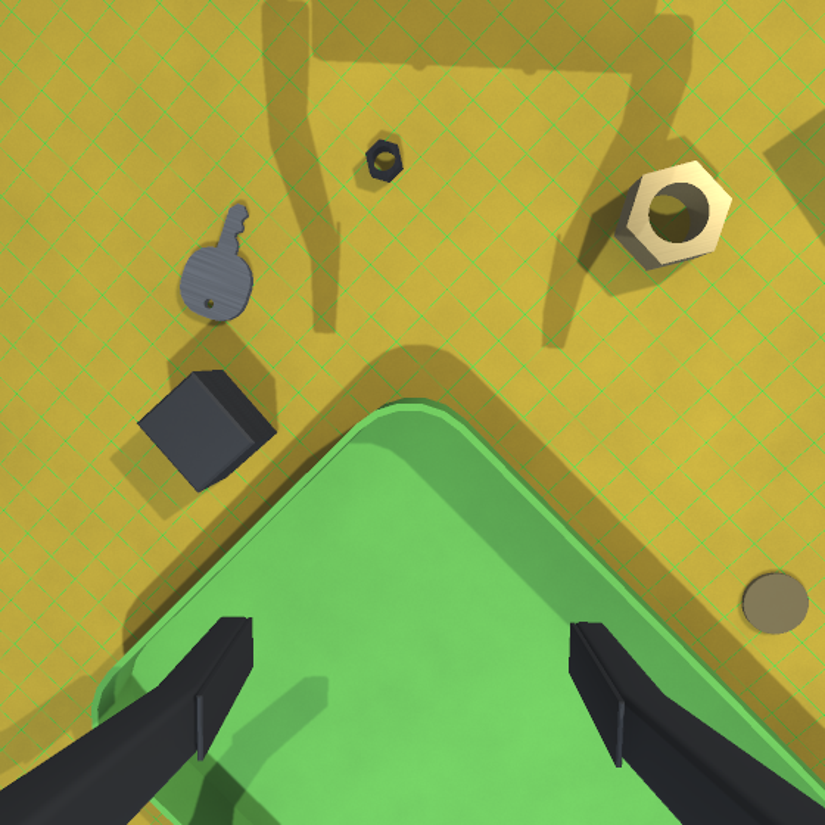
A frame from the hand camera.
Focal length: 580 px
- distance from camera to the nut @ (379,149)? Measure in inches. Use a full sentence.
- Looking through the camera, the nut @ (379,149) is about 8.8 inches away.
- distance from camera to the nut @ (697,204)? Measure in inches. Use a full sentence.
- Looking through the camera, the nut @ (697,204) is about 8.4 inches away.
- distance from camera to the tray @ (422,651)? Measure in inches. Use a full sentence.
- Looking through the camera, the tray @ (422,651) is about 9.6 inches away.
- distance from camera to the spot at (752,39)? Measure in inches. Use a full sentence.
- Looking through the camera, the spot at (752,39) is about 8.4 inches away.
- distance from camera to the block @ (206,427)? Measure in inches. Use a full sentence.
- Looking through the camera, the block @ (206,427) is about 8.4 inches away.
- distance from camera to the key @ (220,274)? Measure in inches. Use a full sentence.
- Looking through the camera, the key @ (220,274) is about 9.2 inches away.
